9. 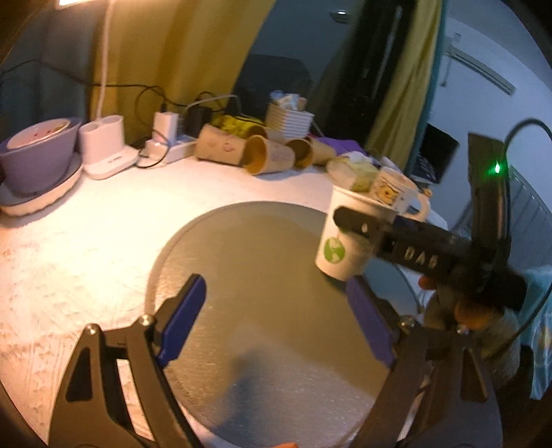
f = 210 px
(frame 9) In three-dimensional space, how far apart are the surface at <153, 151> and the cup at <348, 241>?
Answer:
35.8 centimeters
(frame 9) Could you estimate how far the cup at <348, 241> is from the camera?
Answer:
17.8 centimeters
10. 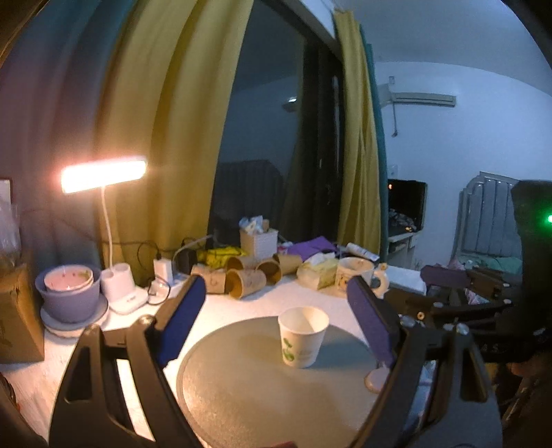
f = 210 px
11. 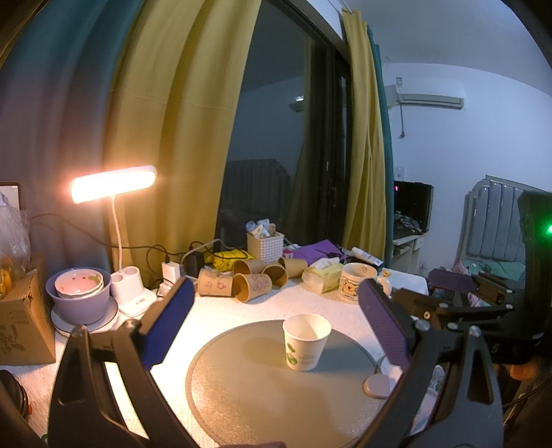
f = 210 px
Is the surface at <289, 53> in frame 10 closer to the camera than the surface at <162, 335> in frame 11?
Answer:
nope
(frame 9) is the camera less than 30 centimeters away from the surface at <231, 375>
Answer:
yep
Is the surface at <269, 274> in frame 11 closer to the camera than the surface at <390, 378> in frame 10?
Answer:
nope
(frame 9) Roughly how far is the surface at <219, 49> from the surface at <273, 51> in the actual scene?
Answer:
38.7 centimeters
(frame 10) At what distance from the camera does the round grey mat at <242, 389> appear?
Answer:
21.9 centimeters
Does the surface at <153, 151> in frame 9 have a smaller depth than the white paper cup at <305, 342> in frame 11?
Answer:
nope
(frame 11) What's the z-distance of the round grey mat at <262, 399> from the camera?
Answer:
21.9 centimeters
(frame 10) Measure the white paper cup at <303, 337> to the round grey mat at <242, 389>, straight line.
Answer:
11.6 centimeters
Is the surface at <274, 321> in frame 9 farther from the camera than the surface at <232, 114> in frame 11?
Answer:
nope
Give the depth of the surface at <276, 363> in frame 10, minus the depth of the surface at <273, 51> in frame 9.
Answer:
-29.5 centimeters
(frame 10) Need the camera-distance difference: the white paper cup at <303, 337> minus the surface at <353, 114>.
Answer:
-87.5 centimeters
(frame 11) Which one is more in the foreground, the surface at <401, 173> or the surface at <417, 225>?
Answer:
the surface at <417, 225>
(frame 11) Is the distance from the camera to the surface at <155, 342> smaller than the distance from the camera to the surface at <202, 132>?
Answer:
yep
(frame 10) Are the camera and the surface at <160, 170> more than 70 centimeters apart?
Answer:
nope
